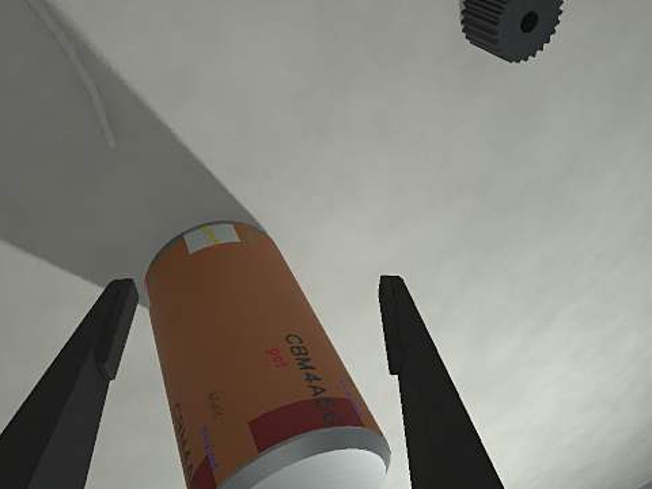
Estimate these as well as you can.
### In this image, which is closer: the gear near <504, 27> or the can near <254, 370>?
The can

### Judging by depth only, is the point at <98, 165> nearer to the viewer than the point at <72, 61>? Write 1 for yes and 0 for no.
0

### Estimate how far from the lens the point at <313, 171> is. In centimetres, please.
Approximately 24.2 centimeters

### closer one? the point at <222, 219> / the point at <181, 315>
The point at <181, 315>

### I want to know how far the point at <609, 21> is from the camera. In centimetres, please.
Approximately 26.0 centimeters

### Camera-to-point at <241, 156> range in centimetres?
Approximately 22.3 centimeters

